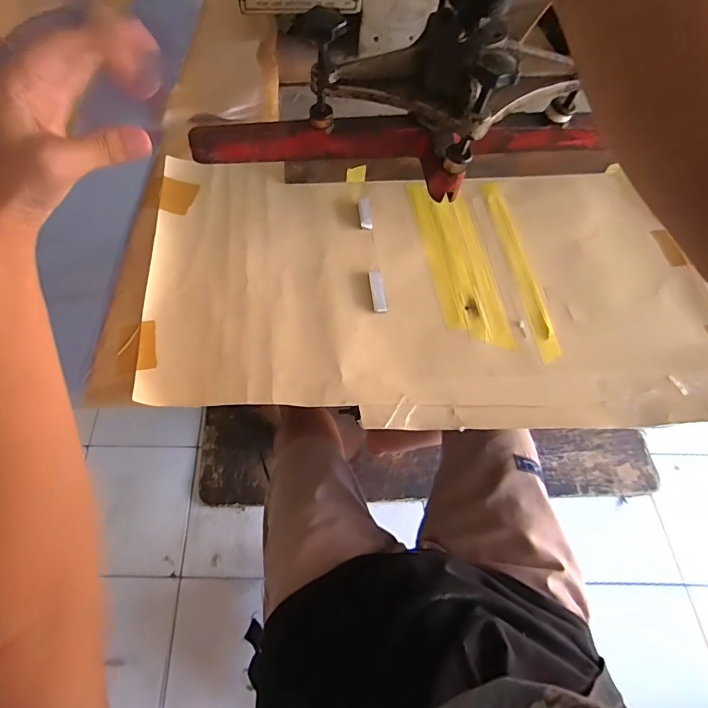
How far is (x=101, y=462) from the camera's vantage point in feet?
4.001

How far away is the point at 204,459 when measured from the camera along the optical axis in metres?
1.273

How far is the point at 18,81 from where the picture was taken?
0.677 ft

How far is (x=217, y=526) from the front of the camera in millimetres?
1217

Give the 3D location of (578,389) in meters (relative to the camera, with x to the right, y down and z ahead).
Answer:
(0.189, 0.025, 0.411)

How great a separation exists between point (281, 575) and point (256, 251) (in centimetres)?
40.0

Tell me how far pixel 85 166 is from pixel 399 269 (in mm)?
294

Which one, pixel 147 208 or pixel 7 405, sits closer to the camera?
pixel 7 405

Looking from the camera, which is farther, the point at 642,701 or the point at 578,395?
the point at 642,701

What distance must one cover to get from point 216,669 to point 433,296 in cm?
109.5

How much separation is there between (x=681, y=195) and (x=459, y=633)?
0.415 metres

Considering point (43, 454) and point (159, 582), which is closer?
point (43, 454)

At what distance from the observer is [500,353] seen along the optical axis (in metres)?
0.416

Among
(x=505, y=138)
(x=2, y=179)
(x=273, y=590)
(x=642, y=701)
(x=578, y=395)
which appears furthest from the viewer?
(x=642, y=701)

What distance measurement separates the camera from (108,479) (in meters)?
1.214

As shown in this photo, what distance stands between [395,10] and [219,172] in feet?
1.126

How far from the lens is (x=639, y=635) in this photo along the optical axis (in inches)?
54.82

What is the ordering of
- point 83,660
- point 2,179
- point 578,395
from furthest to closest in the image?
point 578,395 > point 83,660 > point 2,179

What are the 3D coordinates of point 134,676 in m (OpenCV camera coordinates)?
(-0.515, 0.732, 1.081)

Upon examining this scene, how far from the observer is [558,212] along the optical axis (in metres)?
0.501

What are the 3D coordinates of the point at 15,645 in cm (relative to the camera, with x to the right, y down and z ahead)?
(-16.3, 13.7, 21.5)

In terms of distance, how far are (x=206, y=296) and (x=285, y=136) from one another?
176 millimetres

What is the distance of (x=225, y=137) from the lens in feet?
1.307
